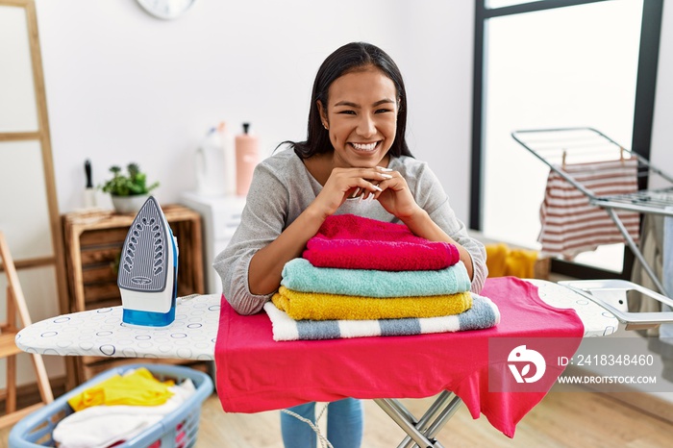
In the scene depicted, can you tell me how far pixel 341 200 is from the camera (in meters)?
1.13

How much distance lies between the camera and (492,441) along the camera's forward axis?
2.17 metres

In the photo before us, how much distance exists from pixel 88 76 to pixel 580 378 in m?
2.50

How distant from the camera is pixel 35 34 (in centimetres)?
231

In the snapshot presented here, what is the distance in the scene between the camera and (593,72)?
2633 mm

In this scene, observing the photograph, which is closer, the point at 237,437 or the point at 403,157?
the point at 403,157

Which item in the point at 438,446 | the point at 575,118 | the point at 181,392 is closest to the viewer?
the point at 438,446

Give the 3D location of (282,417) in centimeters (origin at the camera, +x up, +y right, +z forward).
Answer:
(-50, -14, 153)

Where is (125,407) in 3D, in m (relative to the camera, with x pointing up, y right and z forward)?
(-0.60, -0.69, 1.95)

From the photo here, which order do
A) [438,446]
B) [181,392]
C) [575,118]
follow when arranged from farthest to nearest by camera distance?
[575,118]
[181,392]
[438,446]

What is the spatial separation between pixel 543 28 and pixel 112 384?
2432 millimetres

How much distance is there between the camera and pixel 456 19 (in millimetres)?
3188

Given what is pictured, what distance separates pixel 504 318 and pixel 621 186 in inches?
59.0

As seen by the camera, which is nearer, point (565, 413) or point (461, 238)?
point (461, 238)

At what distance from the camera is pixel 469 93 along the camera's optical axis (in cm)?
325

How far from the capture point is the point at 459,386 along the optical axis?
996 mm

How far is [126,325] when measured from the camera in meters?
1.07

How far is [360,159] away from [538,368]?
508 mm

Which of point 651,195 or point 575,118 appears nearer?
point 651,195

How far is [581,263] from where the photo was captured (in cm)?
271

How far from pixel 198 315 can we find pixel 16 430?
3.76ft

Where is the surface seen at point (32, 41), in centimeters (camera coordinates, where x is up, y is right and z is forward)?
(71, -118, 231)

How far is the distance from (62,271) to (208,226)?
0.65 m
